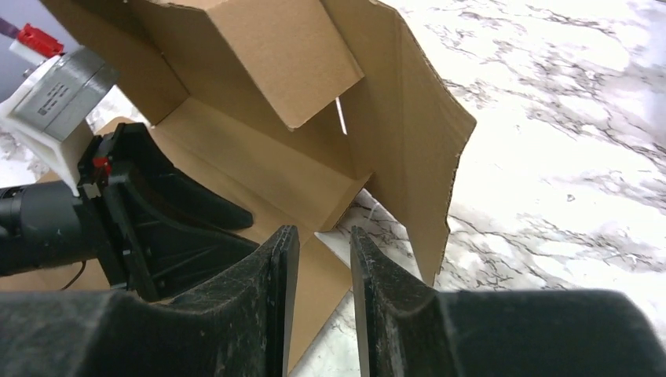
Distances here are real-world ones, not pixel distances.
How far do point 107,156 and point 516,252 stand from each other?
290mm

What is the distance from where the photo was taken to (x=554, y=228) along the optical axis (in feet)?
0.860

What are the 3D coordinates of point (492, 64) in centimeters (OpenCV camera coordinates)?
(17.0, -13.7, 36.6)

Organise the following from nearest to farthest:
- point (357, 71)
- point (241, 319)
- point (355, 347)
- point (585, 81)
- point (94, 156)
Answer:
point (241, 319) < point (357, 71) < point (94, 156) < point (355, 347) < point (585, 81)

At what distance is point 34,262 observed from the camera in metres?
0.206

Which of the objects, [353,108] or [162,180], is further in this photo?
[162,180]

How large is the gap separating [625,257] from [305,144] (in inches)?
10.51

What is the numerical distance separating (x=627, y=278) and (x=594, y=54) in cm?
24.0

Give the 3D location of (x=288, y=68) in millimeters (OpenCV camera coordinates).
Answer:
(-22, -59, 165)

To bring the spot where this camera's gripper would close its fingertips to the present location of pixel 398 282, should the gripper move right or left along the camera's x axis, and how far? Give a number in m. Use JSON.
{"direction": "right", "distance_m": 0.021}

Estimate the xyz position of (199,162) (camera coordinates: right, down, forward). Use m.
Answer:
(-0.143, -0.029, 0.360)

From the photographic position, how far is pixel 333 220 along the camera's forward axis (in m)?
0.290

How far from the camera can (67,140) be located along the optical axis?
0.599 ft

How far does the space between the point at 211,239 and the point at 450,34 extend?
355mm

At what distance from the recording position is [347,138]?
0.264 meters

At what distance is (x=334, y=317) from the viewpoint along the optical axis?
256mm

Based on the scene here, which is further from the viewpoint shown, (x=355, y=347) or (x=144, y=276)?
(x=355, y=347)

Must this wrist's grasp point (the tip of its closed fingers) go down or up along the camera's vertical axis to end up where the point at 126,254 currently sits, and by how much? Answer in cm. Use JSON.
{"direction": "down", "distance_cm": 2.0}

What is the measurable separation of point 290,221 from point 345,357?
0.120m

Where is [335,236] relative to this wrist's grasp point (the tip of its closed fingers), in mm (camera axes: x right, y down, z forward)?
(6, 20, 141)

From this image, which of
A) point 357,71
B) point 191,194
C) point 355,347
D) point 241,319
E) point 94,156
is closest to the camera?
point 241,319

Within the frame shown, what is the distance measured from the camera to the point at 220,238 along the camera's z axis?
0.238 meters

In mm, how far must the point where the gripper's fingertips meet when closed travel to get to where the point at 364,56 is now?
94

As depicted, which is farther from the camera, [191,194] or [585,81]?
[585,81]

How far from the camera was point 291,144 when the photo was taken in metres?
0.340

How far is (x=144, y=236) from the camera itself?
8.23 inches

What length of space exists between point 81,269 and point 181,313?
0.342 metres
